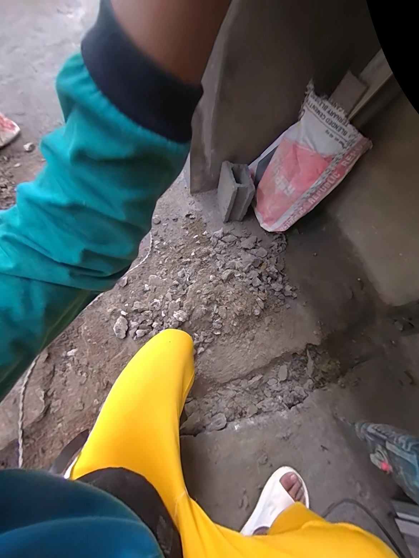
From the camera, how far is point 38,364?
2.311ft

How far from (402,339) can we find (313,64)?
96.6 centimetres

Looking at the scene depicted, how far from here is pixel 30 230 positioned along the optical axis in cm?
16.1

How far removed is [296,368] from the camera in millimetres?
786

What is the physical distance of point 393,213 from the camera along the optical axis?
2.468ft

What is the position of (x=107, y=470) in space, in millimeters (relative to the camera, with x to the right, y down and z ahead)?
(-173, 325, 370)

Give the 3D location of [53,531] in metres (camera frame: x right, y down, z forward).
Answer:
(-0.133, 0.216, 0.186)

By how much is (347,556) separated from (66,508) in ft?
1.070

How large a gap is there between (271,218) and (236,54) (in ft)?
1.706

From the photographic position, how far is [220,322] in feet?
2.487

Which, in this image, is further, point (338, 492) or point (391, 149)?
point (391, 149)

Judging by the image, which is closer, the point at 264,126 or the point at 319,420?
the point at 319,420

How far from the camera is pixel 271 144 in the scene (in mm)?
880

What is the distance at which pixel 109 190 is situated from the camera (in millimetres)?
140

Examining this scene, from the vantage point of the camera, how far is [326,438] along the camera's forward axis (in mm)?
673

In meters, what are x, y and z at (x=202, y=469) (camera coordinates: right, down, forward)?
(-0.020, 0.547, 0.626)

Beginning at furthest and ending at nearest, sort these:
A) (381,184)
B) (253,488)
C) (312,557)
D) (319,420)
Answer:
(381,184)
(319,420)
(253,488)
(312,557)

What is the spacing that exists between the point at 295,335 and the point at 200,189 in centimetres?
75.5

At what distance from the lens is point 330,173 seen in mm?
753

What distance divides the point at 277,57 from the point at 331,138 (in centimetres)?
27.9

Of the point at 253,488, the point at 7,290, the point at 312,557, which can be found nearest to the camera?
the point at 7,290

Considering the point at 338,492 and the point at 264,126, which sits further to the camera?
the point at 264,126

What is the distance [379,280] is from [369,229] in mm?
196
